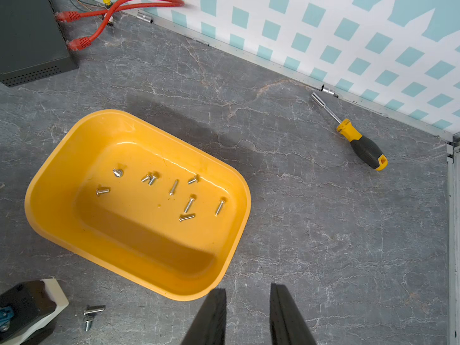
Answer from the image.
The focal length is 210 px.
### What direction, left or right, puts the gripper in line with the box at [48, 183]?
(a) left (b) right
(a)

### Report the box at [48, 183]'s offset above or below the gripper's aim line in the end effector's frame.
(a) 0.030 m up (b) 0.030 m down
(b)

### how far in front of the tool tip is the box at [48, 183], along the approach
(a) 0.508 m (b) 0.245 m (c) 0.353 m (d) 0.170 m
(d)

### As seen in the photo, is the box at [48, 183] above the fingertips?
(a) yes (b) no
(a)

